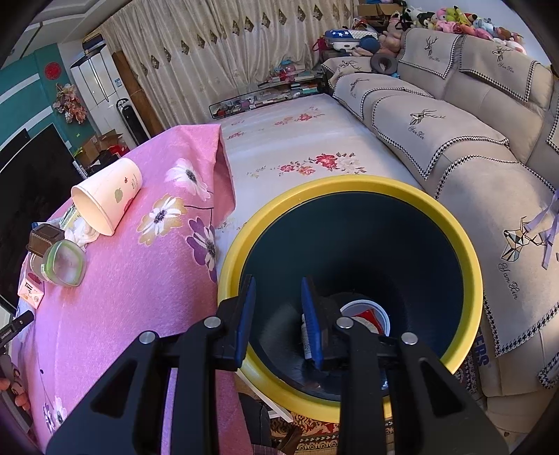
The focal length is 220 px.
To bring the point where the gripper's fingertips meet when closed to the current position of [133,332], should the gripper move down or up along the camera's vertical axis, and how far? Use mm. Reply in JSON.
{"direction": "down", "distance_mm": 38}

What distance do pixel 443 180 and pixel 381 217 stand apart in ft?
1.913

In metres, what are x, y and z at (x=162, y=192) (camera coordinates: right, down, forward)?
(-0.132, -0.043, 0.221)

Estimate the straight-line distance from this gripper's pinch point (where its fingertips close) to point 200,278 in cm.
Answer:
7.3

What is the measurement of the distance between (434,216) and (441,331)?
11.1cm

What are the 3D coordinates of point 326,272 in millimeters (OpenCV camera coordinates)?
(70, 61, 297)

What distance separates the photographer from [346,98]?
133.1cm

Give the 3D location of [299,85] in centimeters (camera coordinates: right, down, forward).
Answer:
(23.3, -154.9, 193.9)

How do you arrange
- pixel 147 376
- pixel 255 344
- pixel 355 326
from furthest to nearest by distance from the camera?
1. pixel 255 344
2. pixel 355 326
3. pixel 147 376

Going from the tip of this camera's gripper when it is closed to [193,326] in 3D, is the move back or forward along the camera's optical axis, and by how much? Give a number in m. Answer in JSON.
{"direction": "back", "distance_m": 0.055}

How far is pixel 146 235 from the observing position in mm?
182

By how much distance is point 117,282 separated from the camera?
0.153m

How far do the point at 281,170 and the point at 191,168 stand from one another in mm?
889

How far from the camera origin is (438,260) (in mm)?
171

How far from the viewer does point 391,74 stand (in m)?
1.280

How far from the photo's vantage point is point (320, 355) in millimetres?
65

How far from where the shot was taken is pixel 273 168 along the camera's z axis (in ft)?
3.781

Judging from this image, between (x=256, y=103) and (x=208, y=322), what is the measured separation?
7.827 feet

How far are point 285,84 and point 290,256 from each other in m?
2.351

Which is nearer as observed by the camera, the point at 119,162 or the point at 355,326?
the point at 355,326

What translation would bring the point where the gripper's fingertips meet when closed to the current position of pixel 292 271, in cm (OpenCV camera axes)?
(1.8, 1.7, 14.3)

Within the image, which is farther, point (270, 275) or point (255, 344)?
point (270, 275)

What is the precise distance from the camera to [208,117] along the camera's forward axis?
2402 millimetres

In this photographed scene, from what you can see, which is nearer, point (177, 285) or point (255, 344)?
point (177, 285)

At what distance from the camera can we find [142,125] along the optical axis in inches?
73.91

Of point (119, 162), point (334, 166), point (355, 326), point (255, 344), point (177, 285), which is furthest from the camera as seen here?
point (334, 166)

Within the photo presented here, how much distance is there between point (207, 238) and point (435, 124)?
92.6cm
